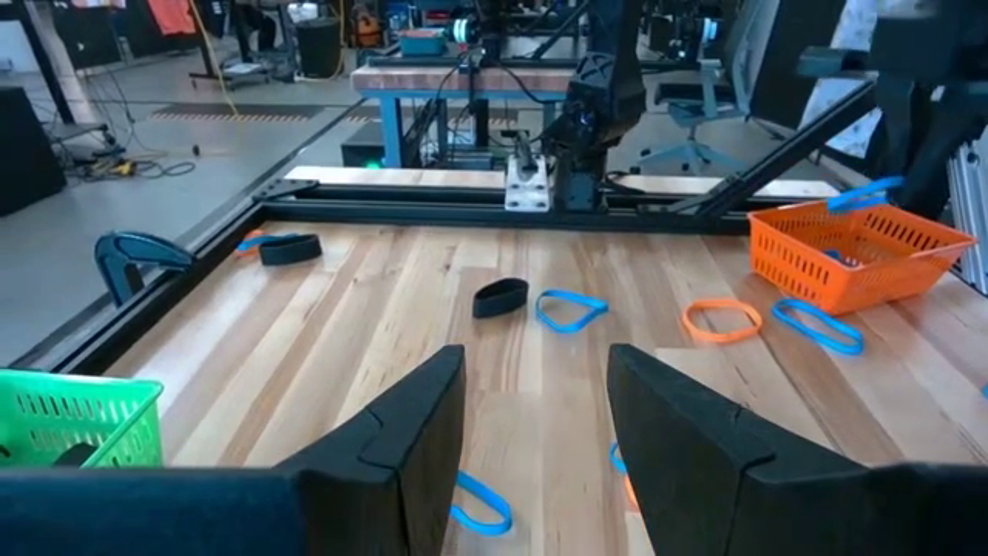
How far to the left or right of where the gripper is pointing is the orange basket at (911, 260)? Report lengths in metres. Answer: 0.328 m right
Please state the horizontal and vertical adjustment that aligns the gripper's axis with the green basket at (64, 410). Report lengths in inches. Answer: 10.1 in left, then 4.3 in down
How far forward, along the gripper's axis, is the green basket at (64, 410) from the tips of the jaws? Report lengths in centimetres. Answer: 14.2 cm
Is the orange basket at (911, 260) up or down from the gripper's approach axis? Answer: down
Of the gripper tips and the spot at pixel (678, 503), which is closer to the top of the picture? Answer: the gripper tips
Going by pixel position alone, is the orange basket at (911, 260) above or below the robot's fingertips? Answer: above
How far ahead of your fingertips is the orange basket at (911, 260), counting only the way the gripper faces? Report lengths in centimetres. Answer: 29.1 cm
